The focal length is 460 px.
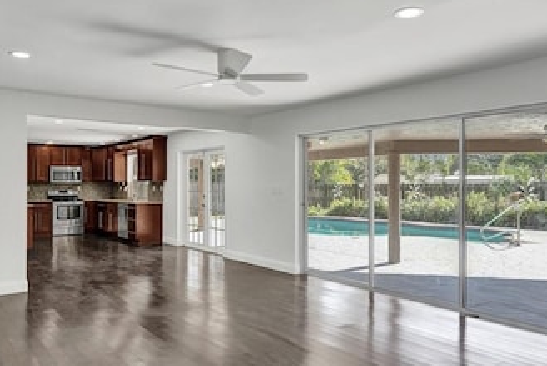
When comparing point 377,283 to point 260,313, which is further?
point 377,283

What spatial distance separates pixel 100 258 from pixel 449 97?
6.20 metres

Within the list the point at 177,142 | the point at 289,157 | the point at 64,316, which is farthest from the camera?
the point at 177,142

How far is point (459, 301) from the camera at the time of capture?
4953 millimetres

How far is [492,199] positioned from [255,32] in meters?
3.00

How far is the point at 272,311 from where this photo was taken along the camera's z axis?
16.0 feet

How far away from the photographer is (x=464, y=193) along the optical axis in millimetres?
4924

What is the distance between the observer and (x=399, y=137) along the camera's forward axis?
563 cm

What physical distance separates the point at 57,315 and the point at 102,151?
25.8ft

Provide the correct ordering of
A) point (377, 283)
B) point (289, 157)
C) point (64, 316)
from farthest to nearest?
point (289, 157)
point (377, 283)
point (64, 316)

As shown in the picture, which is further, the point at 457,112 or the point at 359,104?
the point at 359,104

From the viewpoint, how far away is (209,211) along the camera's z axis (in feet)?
29.6

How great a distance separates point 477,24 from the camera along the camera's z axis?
3.27 metres

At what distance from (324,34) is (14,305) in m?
4.30

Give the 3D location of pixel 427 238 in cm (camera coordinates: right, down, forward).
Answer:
(176, 63, 541)

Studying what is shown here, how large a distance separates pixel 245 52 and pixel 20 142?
3363 mm

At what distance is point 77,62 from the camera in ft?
13.6

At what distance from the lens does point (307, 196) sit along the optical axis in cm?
689

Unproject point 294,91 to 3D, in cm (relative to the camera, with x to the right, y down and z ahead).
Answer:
(24, -111, 555)

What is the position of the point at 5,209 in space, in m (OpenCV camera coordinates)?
(-3.24, 0.32, 5.40)

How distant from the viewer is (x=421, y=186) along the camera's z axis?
542cm

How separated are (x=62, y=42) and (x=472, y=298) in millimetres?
4587
